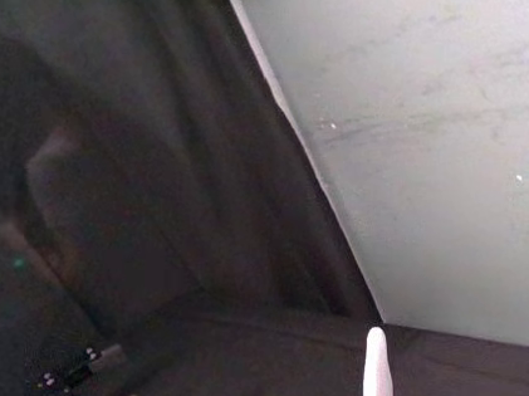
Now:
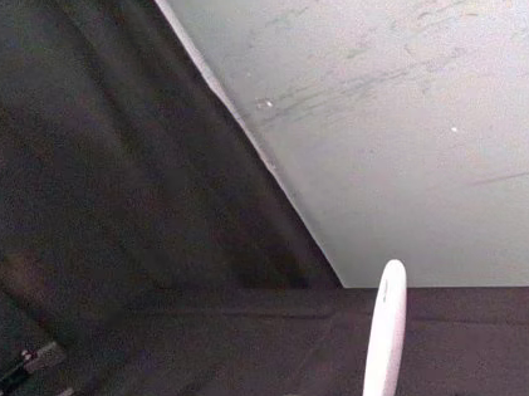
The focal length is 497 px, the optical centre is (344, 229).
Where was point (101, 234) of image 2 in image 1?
[153, 232]
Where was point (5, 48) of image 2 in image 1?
[92, 45]
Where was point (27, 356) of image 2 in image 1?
[92, 355]
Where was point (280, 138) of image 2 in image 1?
[338, 160]
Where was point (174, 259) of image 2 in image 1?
[218, 264]
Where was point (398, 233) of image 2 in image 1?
[444, 268]
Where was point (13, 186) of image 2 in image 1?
[79, 177]
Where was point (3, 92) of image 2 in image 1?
[83, 86]
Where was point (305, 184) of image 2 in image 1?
[356, 207]
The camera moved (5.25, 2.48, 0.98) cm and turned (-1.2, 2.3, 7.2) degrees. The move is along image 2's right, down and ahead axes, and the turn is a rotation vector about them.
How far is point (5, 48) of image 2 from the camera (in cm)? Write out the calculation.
Same point in image 1: (92, 45)
Lens distortion: small
With the camera's turn undone = (92, 45) rotated by (1.2, -2.3, -7.2) degrees = (42, 64)
Disparity in x = 42 − 5 = 37 px
Pixels from centre = 42 − 344 = -302 px
Depth = (focal length × move right − pixels from centre × move ahead) / disparity = (497 × 5.25 − (-302) × 0.98) / 37 = (2609.25 − (-295.96)) / 37 = 2905.21 / 37 = 78.5 cm
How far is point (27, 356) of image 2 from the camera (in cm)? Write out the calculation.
Same point in image 1: (92, 355)
Lens distortion: small
With the camera's turn undone = (92, 355) rotated by (1.2, -2.3, -7.2) degrees = (86, 379)
Disparity in x = 86 − 27 = 59 px
Pixels from centre = 86 − 344 = -258 px
Depth = (focal length × move right − pixels from centre × move ahead) / disparity = (497 × 5.25 − (-258) × 0.98) / 59 = (2609.25 − (-252.84)) / 59 = 2862.09 / 59 = 48.5 cm
